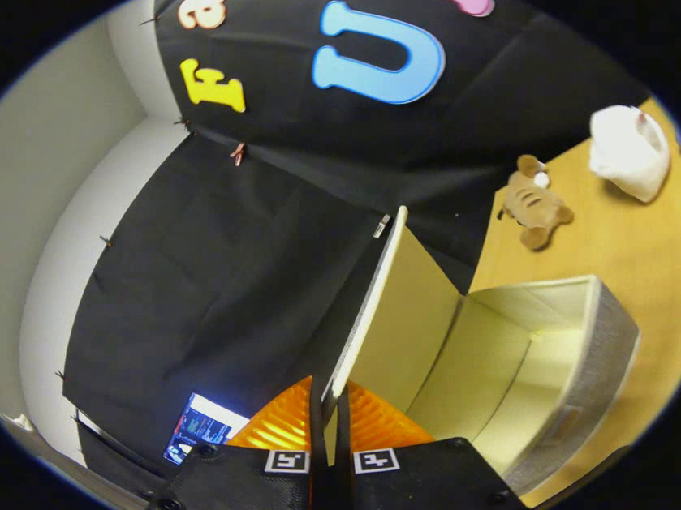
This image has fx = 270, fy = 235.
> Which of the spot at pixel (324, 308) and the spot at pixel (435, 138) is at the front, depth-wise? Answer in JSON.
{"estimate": "spot at pixel (435, 138)"}
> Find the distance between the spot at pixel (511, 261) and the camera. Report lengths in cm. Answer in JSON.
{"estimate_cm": 47.6}
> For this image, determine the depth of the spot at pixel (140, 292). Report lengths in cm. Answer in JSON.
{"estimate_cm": 89.2}
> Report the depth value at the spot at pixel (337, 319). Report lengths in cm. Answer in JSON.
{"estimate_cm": 89.5}
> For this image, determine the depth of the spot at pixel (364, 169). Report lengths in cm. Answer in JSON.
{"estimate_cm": 92.2}
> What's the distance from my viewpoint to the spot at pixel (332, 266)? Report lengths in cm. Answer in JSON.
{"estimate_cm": 95.4}
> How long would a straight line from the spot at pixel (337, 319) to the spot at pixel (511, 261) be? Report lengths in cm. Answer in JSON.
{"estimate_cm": 60.9}
